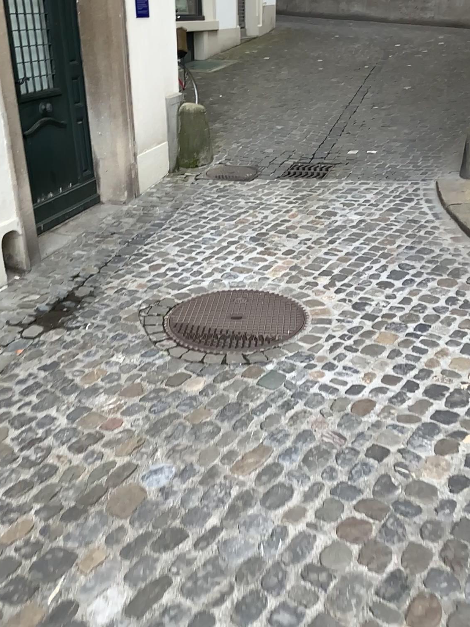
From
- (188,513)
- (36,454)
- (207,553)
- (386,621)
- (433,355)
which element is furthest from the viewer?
(433,355)

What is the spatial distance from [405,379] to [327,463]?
0.66m

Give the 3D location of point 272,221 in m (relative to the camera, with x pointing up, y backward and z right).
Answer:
(0.65, -4.69, 0.26)

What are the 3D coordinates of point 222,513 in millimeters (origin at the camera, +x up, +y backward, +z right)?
(-622, -2038, -39)

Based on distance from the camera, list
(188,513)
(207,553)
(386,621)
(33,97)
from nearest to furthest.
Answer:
(386,621), (207,553), (188,513), (33,97)

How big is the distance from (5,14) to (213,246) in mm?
1941

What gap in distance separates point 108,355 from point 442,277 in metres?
1.90

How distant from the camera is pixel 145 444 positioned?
2.38 m

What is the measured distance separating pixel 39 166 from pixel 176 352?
219 centimetres

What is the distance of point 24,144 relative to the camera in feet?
14.4

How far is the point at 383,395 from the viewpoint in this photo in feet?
8.60

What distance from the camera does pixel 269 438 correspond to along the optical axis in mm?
2393

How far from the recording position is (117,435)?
244 centimetres

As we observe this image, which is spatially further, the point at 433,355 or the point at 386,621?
the point at 433,355

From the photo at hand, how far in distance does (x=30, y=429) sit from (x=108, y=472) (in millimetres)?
436

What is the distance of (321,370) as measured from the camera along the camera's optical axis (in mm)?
2820

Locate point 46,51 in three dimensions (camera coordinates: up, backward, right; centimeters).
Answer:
(177, -445, -128)

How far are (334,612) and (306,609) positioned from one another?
0.23 ft

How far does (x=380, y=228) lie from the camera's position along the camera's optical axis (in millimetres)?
4462

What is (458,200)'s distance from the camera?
483 centimetres

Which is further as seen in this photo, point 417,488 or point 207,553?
point 417,488

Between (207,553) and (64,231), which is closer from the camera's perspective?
(207,553)

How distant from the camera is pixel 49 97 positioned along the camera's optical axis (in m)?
4.55
